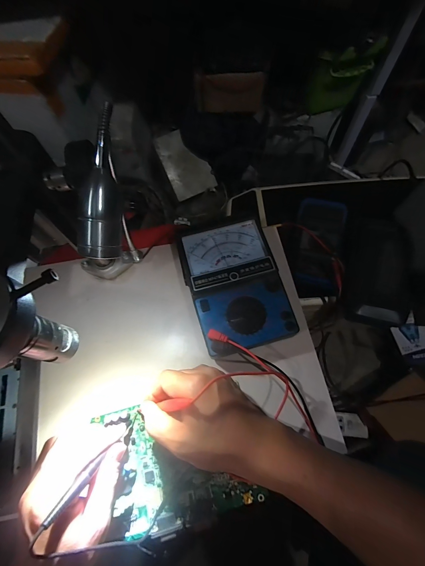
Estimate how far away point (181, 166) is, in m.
0.87
